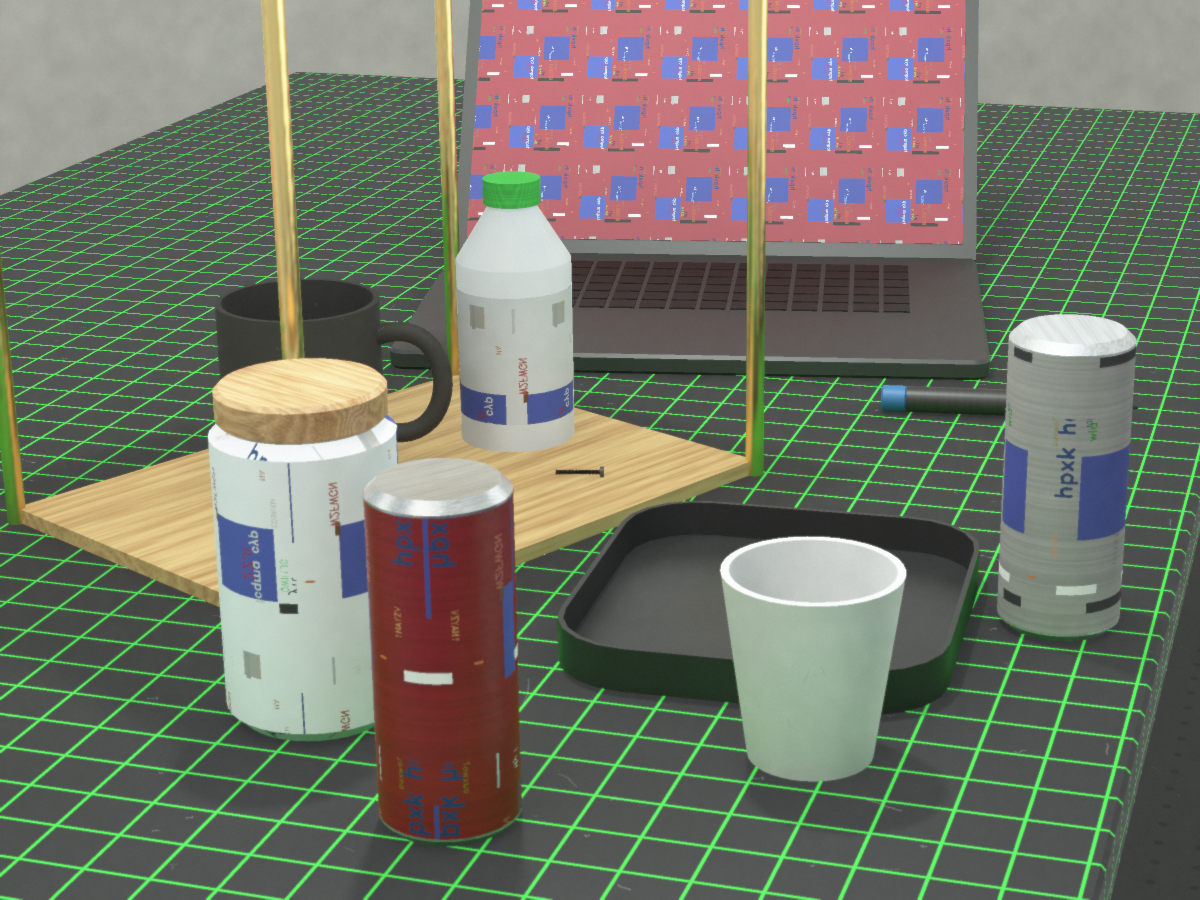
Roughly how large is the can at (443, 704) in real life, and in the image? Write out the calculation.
Physical size ≈ 14.0 cm
Opposite edges: (437, 458), (448, 846)
Size in pixels = √((448 - 437)² + (846 - 458)²) = 388 px
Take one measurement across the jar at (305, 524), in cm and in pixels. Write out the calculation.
Physical size ≈ 15.1 cm
Opposite edges: (298, 359), (316, 740)
Size in pixels = √((316 - 298)² + (740 - 359)²) = 381 px
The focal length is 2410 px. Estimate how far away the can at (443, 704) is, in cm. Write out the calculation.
Depth = focal length · physical size / size in pixels = 2410 · 14.0 / 388 = 87.0 cm
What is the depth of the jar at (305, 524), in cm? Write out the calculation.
Depth = focal length · physical size / size in pixels = 2410 · 15.1 / 381 = 95.5 cm
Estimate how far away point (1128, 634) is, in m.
1.049
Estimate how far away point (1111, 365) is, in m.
1.001
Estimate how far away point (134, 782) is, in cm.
92.9
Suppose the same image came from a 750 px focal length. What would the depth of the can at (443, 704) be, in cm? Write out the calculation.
Depth = focal length · physical size / size in pixels = 750 · 14.0 / 388 = 27.1 cm
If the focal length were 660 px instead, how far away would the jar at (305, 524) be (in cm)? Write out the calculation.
Depth = focal length · physical size / size in pixels = 660 · 15.1 / 381 = 26.2 cm
